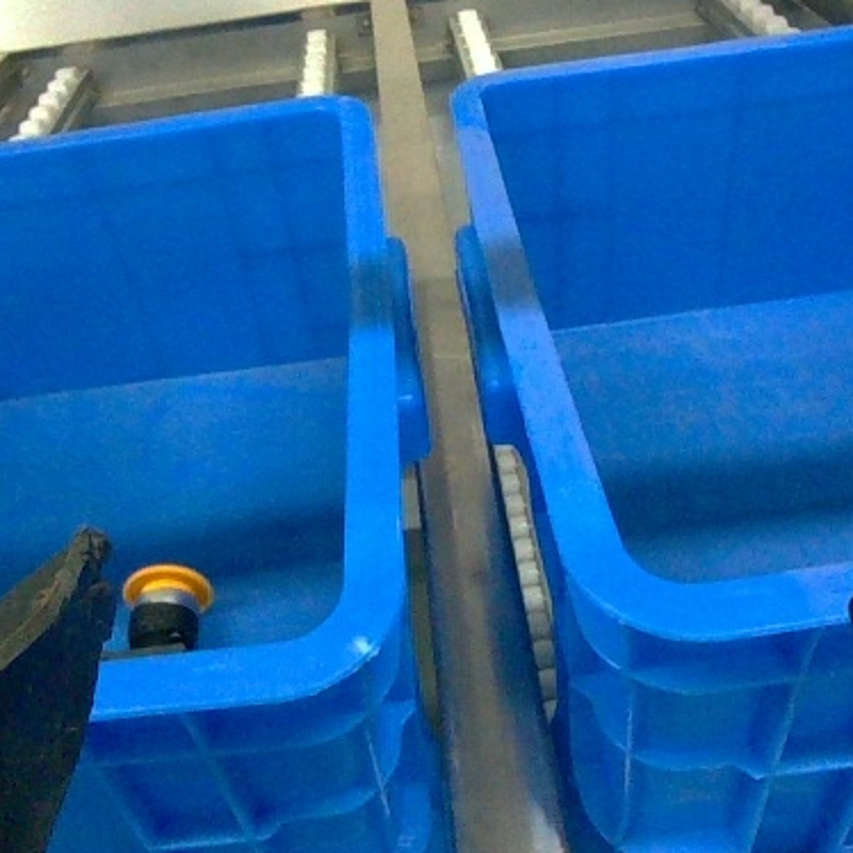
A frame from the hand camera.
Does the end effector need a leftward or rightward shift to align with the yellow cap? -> left
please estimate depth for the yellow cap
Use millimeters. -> 398 mm
